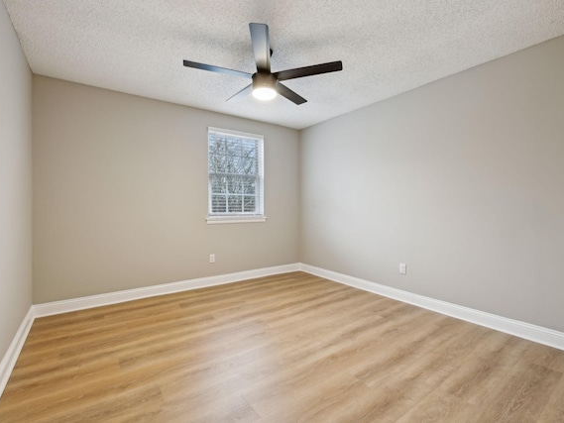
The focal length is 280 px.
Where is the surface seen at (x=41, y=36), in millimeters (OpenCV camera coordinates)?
(-2005, -1462, 2358)

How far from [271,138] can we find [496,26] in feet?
10.5

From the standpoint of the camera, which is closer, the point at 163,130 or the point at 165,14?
the point at 165,14

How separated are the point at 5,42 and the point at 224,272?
3284mm

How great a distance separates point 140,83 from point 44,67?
863mm

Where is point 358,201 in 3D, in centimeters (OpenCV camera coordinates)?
(112, -14, 405)

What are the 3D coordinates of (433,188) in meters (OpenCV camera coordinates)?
(1.73, -0.26, 3.15)

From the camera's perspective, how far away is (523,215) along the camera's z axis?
248cm

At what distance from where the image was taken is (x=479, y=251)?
277 centimetres

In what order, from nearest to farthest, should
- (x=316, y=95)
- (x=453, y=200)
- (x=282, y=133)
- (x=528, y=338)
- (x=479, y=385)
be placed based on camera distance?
1. (x=479, y=385)
2. (x=528, y=338)
3. (x=453, y=200)
4. (x=316, y=95)
5. (x=282, y=133)

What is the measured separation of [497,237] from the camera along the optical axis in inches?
104

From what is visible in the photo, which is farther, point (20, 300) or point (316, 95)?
point (316, 95)

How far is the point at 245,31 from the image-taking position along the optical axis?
227 cm

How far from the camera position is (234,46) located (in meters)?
2.48

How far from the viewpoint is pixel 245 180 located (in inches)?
179

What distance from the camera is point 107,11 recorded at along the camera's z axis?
6.74 feet

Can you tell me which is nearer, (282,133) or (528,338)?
(528,338)

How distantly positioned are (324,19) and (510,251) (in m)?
2.61

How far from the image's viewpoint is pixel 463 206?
2.90m

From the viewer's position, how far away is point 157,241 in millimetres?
3720

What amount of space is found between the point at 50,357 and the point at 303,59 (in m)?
3.32

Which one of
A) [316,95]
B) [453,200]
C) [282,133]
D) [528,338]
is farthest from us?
[282,133]

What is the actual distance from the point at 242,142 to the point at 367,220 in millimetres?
2306
